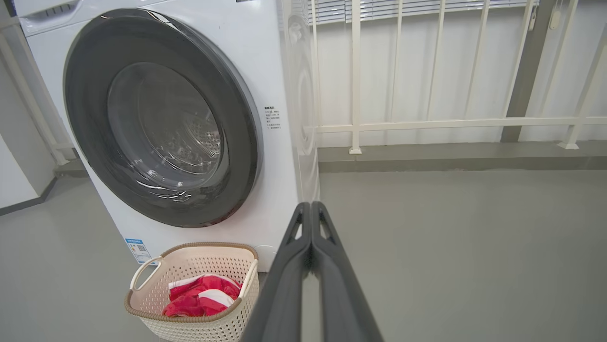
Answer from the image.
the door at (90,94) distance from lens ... 481 millimetres.
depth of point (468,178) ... 1045 millimetres.
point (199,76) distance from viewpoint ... 418 millimetres.
